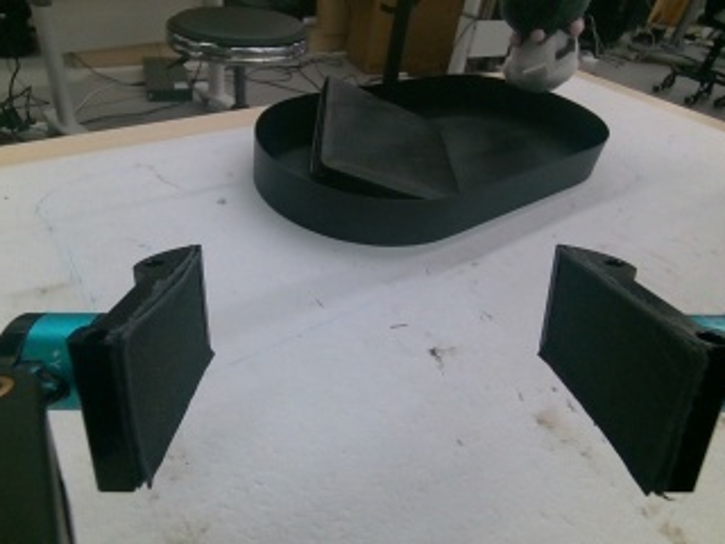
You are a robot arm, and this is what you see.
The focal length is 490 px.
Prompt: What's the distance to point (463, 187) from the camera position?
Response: Depth: 35.2 centimetres.

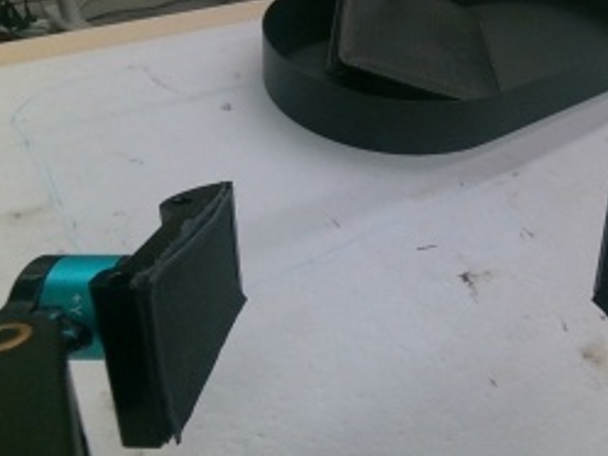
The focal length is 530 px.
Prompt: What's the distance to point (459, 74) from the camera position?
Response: Depth: 28.3 centimetres.

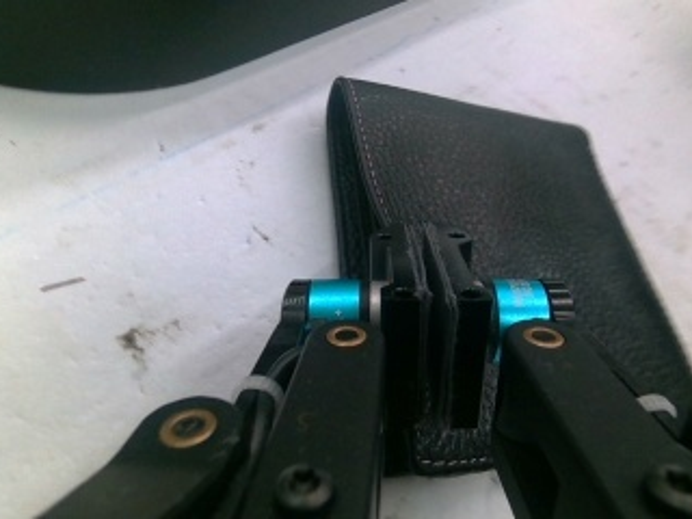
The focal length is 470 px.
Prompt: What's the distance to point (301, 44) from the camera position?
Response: Depth: 18.0 centimetres.

